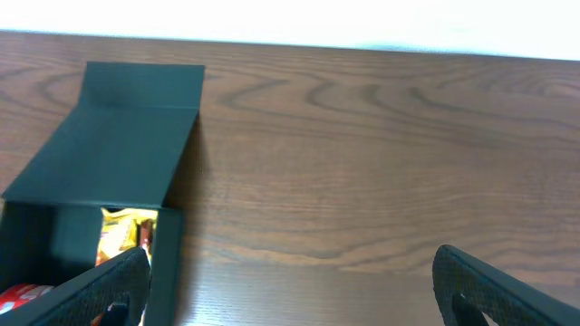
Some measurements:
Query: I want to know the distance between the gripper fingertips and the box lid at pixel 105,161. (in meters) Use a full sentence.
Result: Distance from the claw tips to the box lid at pixel 105,161 is estimated at 0.387 m.
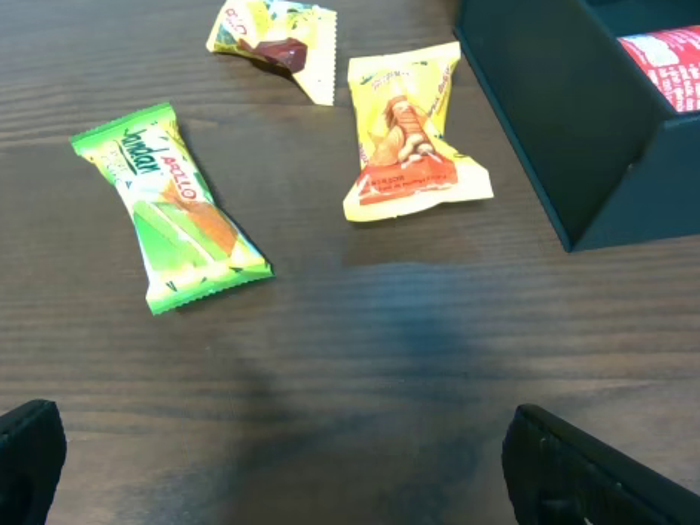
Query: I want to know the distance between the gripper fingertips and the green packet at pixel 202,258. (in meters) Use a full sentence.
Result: Distance from the claw tips to the green packet at pixel 202,258 is estimated at 0.126 m.
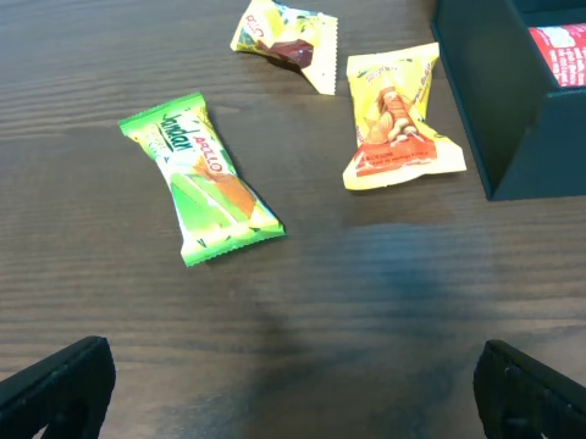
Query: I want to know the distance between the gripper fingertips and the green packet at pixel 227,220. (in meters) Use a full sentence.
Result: Distance from the claw tips to the green packet at pixel 227,220 is estimated at 0.126 m.
